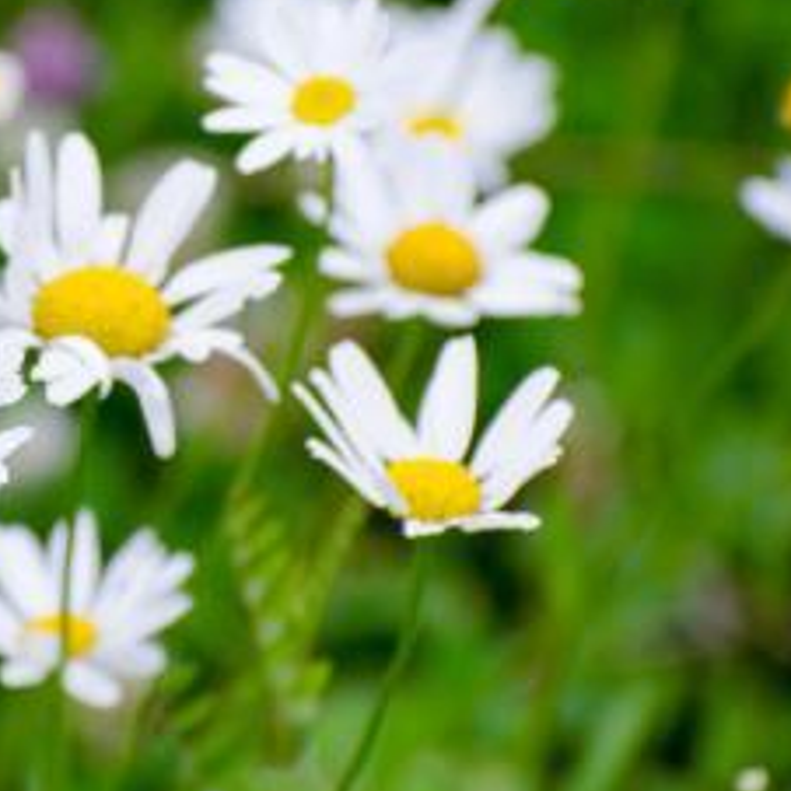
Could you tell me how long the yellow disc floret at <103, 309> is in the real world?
It measures roughly 0.6 inches.
